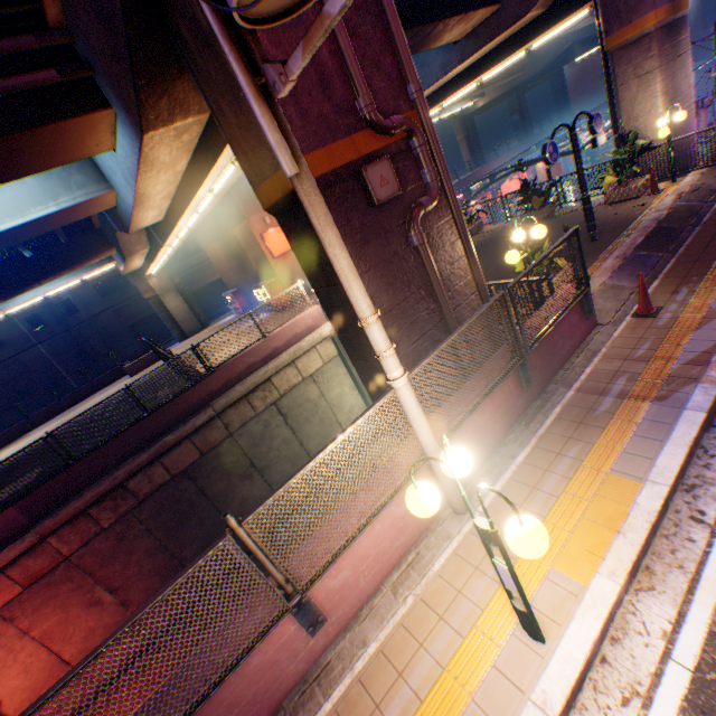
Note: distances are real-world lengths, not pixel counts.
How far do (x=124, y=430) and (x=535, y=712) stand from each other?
13.2 metres

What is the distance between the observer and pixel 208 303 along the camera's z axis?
46750mm

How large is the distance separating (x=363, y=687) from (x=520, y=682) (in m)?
1.61

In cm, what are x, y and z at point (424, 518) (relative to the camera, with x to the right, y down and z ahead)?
(93, 223, 498)

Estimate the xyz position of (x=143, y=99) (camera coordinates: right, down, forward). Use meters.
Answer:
(-3.64, -4.41, 6.09)

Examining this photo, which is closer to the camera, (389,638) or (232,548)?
(232,548)

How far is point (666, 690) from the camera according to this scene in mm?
2998

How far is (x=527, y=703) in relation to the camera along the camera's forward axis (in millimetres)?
3143

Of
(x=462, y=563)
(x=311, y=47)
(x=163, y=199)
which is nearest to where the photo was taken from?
(x=311, y=47)

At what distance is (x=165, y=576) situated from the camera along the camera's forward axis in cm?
1303

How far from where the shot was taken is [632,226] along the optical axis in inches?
407

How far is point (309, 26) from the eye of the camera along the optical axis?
4.95 metres

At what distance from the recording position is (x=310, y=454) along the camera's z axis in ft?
52.3

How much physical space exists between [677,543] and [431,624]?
9.13 feet

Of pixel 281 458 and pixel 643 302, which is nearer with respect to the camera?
pixel 643 302

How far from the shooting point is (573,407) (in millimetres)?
5785

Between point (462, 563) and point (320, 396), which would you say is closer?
point (462, 563)

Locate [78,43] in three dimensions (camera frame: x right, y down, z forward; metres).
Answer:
(-5.06, -5.70, 6.48)

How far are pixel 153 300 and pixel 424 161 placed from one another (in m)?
31.3

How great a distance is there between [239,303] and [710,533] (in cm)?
3040

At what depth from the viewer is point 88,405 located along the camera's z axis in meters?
25.7

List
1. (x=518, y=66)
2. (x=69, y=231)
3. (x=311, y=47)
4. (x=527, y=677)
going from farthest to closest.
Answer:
(x=518, y=66)
(x=69, y=231)
(x=527, y=677)
(x=311, y=47)

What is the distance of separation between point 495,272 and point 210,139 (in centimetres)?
920
